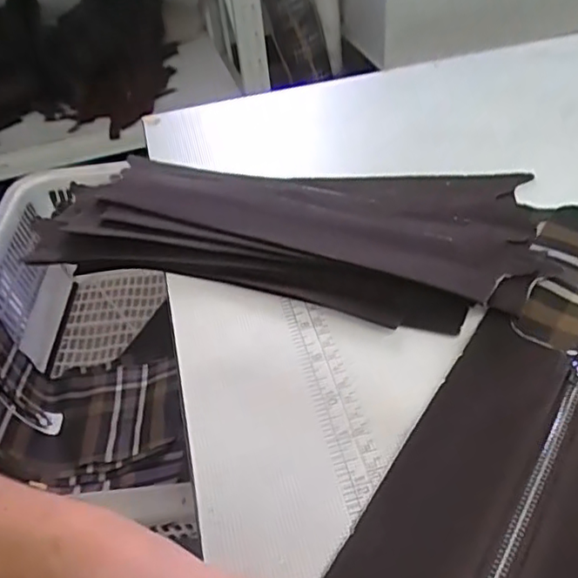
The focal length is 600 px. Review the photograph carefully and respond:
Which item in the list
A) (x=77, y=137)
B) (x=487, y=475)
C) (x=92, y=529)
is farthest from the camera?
(x=77, y=137)

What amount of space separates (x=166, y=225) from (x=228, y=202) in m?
0.048

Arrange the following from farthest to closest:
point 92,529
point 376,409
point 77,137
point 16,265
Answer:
point 77,137, point 16,265, point 376,409, point 92,529

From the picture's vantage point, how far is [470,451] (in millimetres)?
286

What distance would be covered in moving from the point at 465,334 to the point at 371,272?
0.063 meters

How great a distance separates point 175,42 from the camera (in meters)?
2.345

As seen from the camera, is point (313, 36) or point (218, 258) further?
point (313, 36)

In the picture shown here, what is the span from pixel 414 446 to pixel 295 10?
8.028ft

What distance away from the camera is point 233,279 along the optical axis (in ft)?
1.228

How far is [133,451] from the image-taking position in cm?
56.2

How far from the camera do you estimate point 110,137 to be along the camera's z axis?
173.2 cm

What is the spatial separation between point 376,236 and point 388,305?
5.6 centimetres

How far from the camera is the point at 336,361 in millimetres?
332

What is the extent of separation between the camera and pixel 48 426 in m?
0.599

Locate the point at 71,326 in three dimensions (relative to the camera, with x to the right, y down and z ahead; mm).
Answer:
(-254, 44, 707)

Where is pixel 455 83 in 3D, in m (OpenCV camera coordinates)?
(0.178, -0.219, 0.643)

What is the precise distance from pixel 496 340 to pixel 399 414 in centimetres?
7.5

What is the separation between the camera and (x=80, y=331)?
70.2 cm

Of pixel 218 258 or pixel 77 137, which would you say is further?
pixel 77 137

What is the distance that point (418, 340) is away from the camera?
13.18 inches

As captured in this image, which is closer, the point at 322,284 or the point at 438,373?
the point at 438,373

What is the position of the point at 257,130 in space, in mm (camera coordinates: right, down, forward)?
(-34, -168, 638)

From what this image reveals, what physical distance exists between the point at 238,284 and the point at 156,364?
0.296 metres
